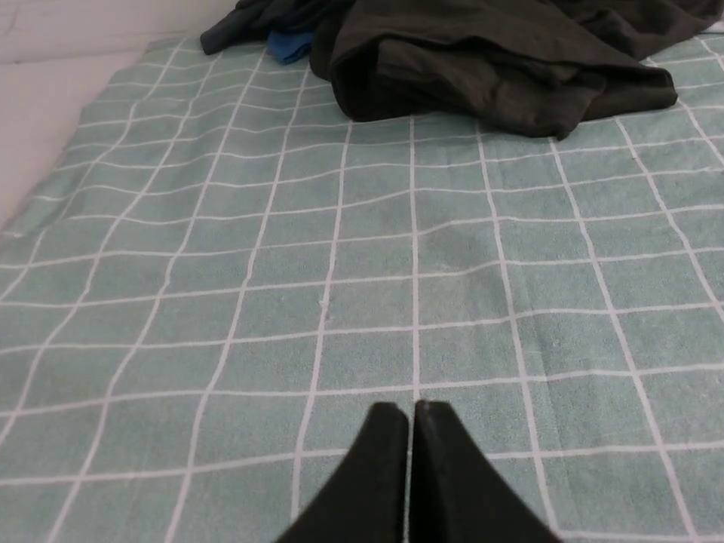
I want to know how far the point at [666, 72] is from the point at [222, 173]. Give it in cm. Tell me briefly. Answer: Roughly 32.4 centimetres.
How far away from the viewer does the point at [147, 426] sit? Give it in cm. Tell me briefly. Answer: Maybe 30.7 centimetres.
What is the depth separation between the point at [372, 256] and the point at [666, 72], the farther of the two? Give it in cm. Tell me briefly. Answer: By about 9.7 centimetres.
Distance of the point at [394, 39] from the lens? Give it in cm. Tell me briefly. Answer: Looks like 48.5 centimetres.
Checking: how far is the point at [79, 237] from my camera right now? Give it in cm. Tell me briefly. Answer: About 43.9 centimetres from the camera.
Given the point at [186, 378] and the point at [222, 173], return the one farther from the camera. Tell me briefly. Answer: It would be the point at [222, 173].
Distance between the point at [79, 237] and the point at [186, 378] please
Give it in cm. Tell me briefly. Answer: Roughly 16.3 centimetres in a straight line.
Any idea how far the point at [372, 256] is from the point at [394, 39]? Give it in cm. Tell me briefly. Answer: approx 18.7 centimetres
